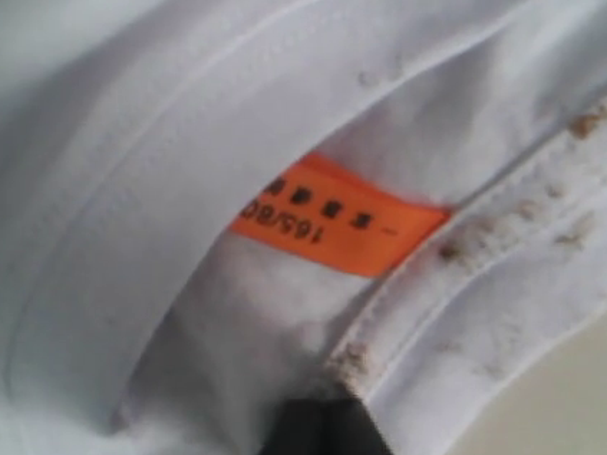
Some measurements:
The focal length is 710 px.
Measured point to point, the shirt at (525, 276) and the orange label at (339, 220) are 0.029 m apart.
The width across the orange label at (339, 220) works out to 0.015 m.
Along its longest axis, the orange label at (339, 220) measures 0.024 m.
